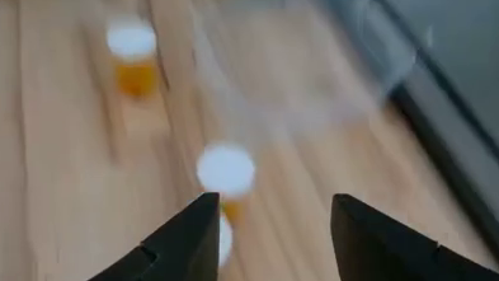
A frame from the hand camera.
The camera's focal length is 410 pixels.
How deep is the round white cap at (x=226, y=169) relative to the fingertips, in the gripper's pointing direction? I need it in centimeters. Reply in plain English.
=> Estimated 19.6 centimeters.
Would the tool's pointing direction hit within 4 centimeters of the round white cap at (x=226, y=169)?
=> No.
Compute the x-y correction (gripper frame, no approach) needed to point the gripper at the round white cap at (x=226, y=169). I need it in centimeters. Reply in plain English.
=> It's 2.3 centimeters to the left and 8.0 centimeters down.
